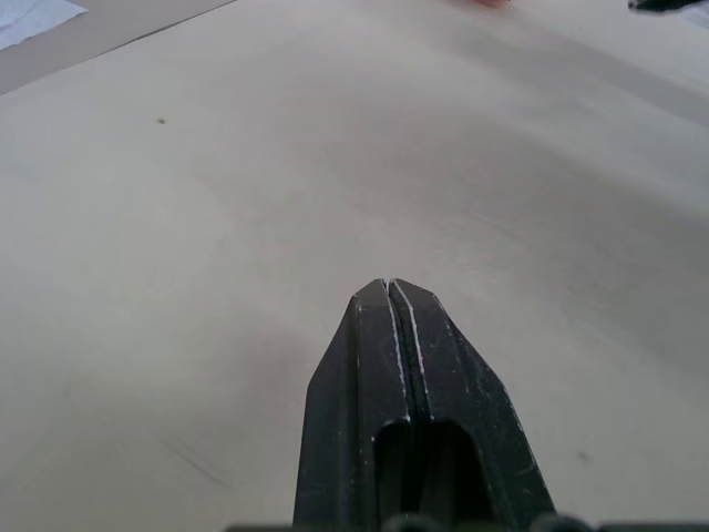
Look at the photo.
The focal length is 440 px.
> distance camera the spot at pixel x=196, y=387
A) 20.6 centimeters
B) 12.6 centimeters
B) 12.6 centimeters
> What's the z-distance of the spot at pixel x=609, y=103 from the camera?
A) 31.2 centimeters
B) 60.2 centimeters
A) 31.2 centimeters
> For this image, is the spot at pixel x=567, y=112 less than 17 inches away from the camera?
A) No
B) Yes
B) Yes
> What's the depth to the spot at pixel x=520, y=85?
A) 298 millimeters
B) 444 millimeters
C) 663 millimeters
A) 298 millimeters
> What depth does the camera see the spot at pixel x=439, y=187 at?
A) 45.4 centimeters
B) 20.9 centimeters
B) 20.9 centimeters
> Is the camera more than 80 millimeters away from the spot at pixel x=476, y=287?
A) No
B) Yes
B) Yes
